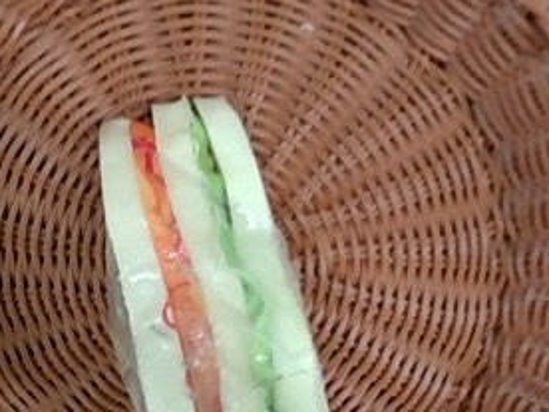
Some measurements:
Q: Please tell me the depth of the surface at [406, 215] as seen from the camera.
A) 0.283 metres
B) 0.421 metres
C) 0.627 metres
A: A
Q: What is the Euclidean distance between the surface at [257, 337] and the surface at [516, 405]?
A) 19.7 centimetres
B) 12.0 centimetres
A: B
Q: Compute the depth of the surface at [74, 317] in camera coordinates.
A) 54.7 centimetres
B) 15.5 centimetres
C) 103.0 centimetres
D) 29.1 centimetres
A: D
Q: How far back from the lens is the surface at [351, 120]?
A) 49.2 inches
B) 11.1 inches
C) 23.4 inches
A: B
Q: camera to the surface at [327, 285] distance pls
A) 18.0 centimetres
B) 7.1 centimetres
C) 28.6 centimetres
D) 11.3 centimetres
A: C
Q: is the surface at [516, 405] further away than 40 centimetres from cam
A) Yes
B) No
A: B
